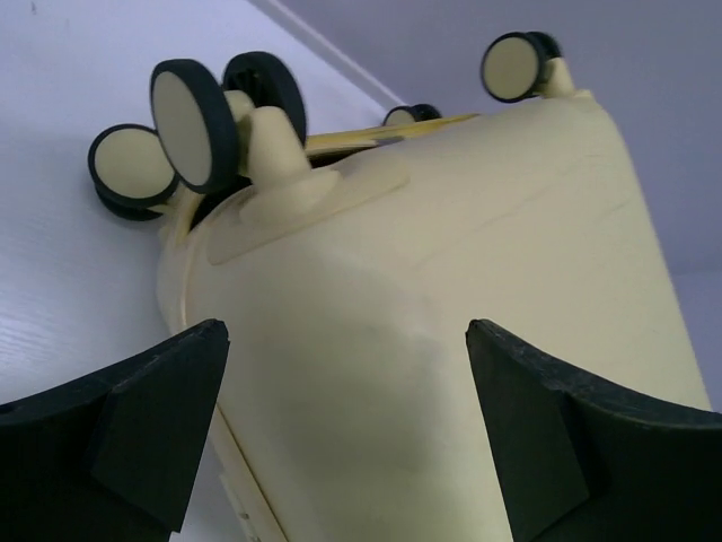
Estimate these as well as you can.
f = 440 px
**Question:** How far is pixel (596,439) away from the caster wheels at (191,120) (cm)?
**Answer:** approx 17.0 centimeters

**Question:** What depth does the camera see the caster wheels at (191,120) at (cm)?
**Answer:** The depth is 17.1 centimeters.

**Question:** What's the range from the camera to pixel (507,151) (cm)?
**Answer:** Around 24.4 centimeters.

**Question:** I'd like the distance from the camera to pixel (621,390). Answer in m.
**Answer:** 0.085 meters.

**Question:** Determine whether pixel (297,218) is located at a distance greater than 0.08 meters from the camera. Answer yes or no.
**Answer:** yes

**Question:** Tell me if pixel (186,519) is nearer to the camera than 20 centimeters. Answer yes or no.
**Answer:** no

